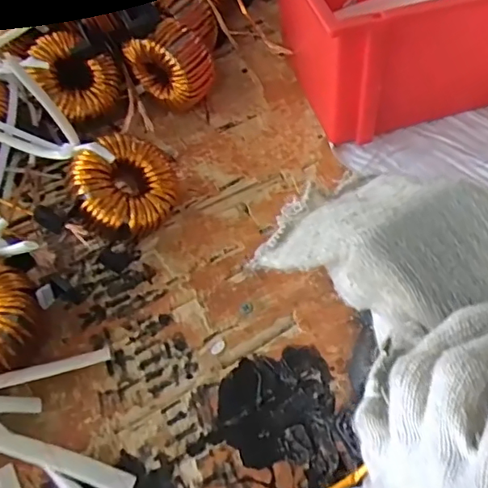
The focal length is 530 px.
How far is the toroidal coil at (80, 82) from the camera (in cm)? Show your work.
Endpoints: (45, 34), (109, 111)
Real size ≈ 7.8 cm
Size in pixels = √((109 - 45)² + (111 - 34)²) = 100 px
Distance from the camera = focal length · real size / size in pixels = 530 · 7.8 / 100 = 41.3 cm
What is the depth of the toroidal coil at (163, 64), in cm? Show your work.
Endpoints: (151, 33), (200, 103)
Real size ≈ 7.1 cm
Size in pixels = √((200 - 151)² + (103 - 33)²) = 85 px
Distance from the camera = focal length · real size / size in pixels = 530 · 7.1 / 85 = 44.3 cm
